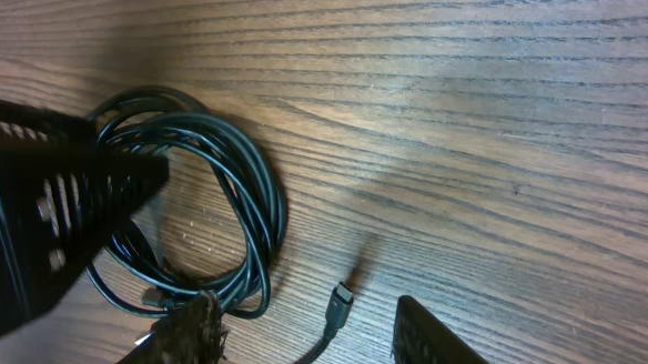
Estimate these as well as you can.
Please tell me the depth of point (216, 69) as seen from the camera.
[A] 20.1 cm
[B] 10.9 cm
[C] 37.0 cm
[A] 20.1 cm
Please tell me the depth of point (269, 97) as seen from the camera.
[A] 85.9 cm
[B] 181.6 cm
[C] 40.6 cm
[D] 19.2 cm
[D] 19.2 cm
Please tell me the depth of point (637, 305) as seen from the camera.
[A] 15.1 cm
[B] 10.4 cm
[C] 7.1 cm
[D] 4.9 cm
[A] 15.1 cm
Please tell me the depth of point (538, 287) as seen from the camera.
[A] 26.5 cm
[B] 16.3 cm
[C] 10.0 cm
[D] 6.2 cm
[B] 16.3 cm
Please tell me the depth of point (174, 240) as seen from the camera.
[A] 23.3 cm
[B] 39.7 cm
[A] 23.3 cm
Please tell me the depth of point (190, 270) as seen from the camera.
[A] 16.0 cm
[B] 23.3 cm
[B] 23.3 cm
